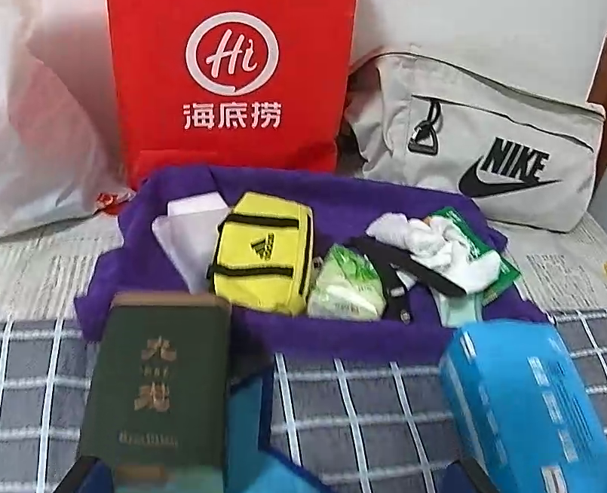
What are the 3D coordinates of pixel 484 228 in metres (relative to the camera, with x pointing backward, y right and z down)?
(-0.445, 0.182, -0.024)

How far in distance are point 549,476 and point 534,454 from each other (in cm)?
1.6

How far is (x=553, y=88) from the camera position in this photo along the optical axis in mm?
647

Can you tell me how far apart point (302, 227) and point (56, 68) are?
359 millimetres

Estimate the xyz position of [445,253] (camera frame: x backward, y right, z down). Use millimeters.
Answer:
(-399, 125, 3)

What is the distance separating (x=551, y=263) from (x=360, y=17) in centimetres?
37.1

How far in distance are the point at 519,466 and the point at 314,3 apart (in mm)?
404

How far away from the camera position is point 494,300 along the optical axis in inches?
15.20

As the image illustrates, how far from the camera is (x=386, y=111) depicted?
0.495m

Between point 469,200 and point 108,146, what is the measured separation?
397 mm

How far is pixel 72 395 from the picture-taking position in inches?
10.84

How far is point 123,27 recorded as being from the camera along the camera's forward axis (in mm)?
375

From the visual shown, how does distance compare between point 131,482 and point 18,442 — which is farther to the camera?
point 18,442

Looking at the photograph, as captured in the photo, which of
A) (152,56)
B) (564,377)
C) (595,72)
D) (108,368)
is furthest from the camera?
(595,72)

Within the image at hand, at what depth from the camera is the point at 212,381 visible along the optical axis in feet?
0.788

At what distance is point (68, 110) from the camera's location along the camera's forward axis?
1.290ft

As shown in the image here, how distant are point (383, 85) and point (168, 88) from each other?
0.742ft

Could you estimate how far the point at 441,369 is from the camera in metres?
0.335

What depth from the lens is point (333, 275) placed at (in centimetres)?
36.0

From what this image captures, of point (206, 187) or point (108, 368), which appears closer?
point (108, 368)

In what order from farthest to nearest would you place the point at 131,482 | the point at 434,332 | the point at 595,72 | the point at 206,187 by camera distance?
the point at 595,72 > the point at 206,187 > the point at 434,332 > the point at 131,482

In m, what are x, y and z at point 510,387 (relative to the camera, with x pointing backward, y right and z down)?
(-0.265, 0.133, 0.084)

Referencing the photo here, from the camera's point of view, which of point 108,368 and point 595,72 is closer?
point 108,368
